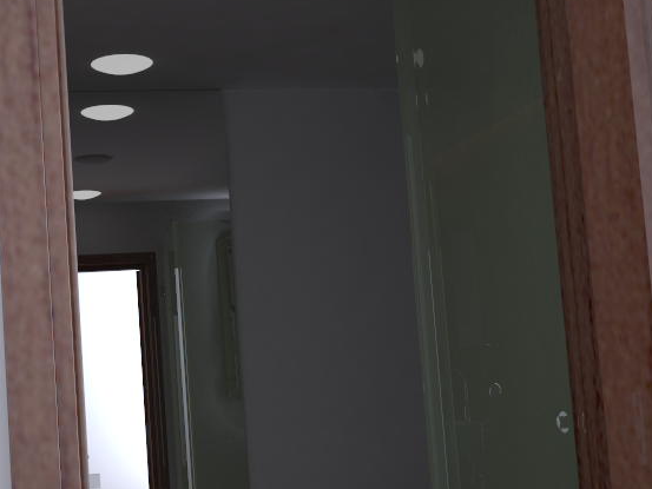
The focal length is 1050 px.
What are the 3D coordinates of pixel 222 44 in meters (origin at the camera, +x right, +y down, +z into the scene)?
(-0.35, -0.68, 3.56)

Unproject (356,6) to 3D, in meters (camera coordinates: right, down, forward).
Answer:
(0.09, -0.74, 3.32)

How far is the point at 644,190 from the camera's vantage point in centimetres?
136

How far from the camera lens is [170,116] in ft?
13.2

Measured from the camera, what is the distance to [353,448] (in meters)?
4.08

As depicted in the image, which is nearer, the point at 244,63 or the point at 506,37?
the point at 506,37

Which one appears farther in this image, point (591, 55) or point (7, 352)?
point (591, 55)

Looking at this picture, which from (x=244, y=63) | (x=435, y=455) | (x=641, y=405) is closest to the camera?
(x=641, y=405)

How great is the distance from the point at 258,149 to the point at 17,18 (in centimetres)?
289

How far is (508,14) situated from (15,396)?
118cm

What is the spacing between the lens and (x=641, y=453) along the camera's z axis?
135cm

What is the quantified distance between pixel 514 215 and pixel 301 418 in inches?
89.1

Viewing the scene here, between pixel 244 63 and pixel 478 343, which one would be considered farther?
pixel 244 63

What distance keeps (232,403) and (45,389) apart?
278 centimetres

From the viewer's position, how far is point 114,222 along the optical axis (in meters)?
3.91

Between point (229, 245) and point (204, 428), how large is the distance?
0.71 meters

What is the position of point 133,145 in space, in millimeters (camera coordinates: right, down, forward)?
(-735, -380, 3974)

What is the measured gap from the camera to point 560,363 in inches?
70.8

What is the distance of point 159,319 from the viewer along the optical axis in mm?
3911

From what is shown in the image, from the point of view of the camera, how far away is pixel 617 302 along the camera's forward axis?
1383mm

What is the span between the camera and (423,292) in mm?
2322

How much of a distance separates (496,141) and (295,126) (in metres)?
2.25

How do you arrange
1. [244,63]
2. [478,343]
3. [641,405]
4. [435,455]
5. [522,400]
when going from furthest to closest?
[244,63] → [435,455] → [478,343] → [522,400] → [641,405]
